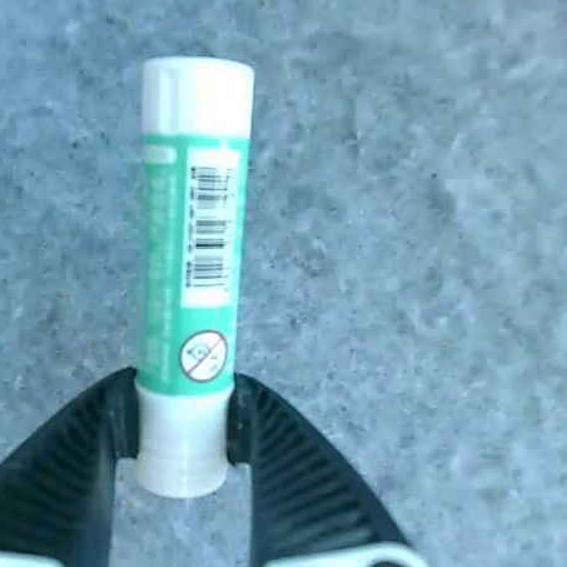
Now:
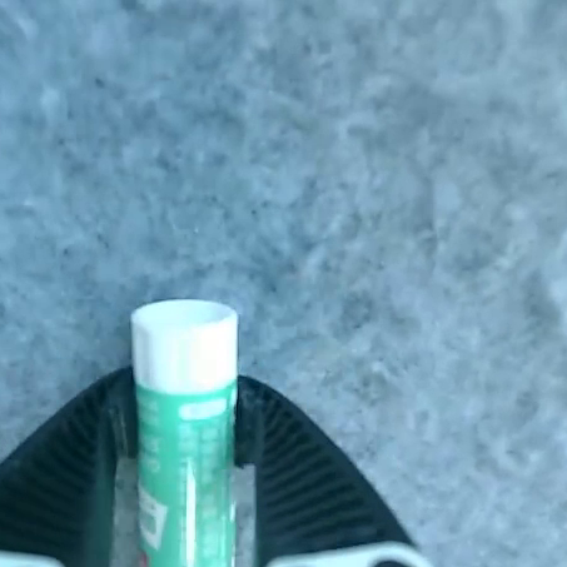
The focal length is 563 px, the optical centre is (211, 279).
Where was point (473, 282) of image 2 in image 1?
[388, 179]
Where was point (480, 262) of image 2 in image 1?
[391, 163]
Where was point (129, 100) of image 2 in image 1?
[131, 33]
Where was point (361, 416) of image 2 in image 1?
[305, 287]
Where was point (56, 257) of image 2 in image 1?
[67, 148]
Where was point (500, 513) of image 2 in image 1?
[420, 375]
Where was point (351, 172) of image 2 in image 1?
[293, 92]
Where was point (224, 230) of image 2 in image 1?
hidden
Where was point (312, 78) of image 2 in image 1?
[264, 23]
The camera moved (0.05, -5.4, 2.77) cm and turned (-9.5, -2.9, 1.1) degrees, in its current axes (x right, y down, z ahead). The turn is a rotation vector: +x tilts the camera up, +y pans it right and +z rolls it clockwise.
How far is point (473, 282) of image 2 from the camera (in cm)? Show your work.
Match in image 1: (388, 179)
Lens distortion: small
Without the rotation = (388, 179) rotated by (9.5, 2.9, -1.1) degrees = (426, 72)
Shift in y = 72 - 282 = -210 px
Pixels from centre = 72 - 279 = -207 px
Depth = (focal length × move down - pixels from centre × move ahead) / shift = (563 × (-5.4) - (-207) × 2.77) / (-210) = (-3040.2 - (-573.39)) / (-210) = -2466.81 / (-210) = 11.7 cm
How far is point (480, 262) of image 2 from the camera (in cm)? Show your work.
Match in image 1: (391, 163)
Lens distortion: small
Without the rotation = (391, 163) rotated by (9.5, 2.9, -1.1) degrees = (430, 54)
Shift in y = 54 - 262 = -208 px
Pixels from centre = 54 - 279 = -225 px
Depth = (focal length × move down - pixels from centre × move ahead) / shift = (563 × (-5.4) - (-225) × 2.77) / (-208) = (-3040.2 - (-623.25)) / (-208) = -2416.95 / (-208) = 11.6 cm
